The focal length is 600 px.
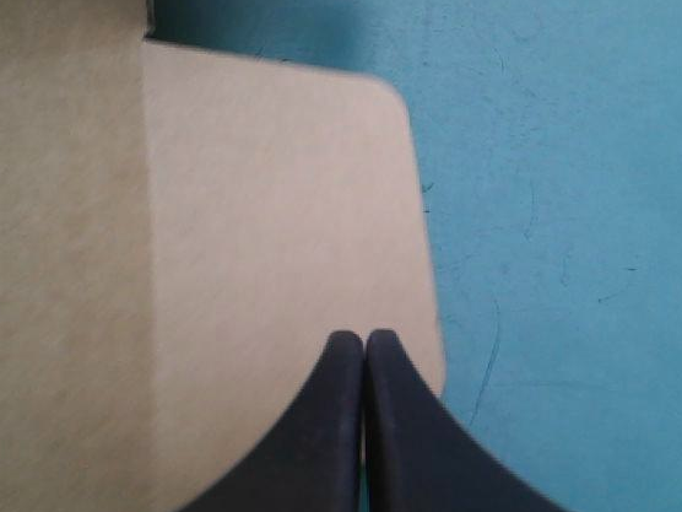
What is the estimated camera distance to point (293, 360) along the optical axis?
0.23 metres

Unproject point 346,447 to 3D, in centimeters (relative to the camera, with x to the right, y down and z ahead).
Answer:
(0.1, 2.5, 8.1)

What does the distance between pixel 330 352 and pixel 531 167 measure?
0.18 m

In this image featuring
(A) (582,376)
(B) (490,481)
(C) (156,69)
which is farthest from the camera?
(C) (156,69)

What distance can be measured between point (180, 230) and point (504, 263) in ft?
0.43

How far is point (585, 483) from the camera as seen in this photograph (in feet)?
0.73

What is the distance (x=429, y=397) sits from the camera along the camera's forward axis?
0.307 ft

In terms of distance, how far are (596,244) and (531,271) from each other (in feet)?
0.10

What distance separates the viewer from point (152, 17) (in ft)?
0.93

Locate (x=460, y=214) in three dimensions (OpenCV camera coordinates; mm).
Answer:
(50, -18, 253)

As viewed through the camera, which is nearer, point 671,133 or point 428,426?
point 428,426

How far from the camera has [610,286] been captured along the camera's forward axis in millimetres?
243

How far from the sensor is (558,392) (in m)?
0.23

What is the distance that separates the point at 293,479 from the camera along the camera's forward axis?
0.07m

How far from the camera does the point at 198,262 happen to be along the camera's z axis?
24.3 centimetres

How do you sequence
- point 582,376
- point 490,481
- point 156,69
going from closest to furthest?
point 490,481
point 582,376
point 156,69

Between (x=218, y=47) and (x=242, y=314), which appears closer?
(x=242, y=314)

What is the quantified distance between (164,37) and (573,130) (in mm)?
191

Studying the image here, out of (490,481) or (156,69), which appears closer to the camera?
(490,481)

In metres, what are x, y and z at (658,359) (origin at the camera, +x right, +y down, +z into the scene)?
(0.121, 0.039, 0.235)

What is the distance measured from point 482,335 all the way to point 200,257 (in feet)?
0.38

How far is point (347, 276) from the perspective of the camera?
24.4 cm

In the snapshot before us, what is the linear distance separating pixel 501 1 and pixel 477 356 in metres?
0.17
